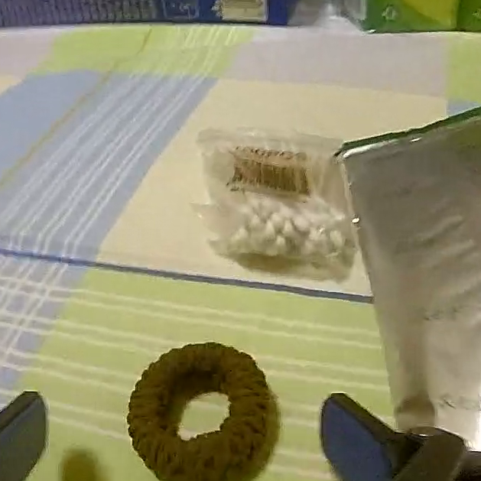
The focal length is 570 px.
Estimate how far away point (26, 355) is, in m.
0.206
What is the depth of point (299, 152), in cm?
25.9
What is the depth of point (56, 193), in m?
0.280
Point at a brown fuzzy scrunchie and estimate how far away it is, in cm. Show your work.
Pixel: (216, 459)
Endpoints: (134, 447), (268, 389)
Size in pixels = √((268 − 134)² + (447 − 389)²) = 146 px
Actual size ≈ 4.5 cm
Depth = focal length × actual size ÷ size in pixels = 570 × 4.5 ÷ 146 = 17.6 cm
